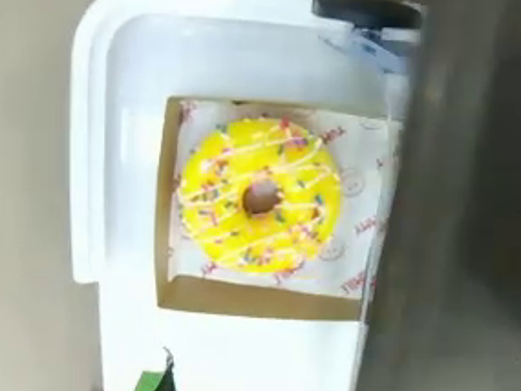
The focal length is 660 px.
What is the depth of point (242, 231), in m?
0.367
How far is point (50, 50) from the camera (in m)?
0.349
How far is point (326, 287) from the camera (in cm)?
41.7
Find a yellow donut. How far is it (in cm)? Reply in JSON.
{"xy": [260, 179], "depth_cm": 36.6}
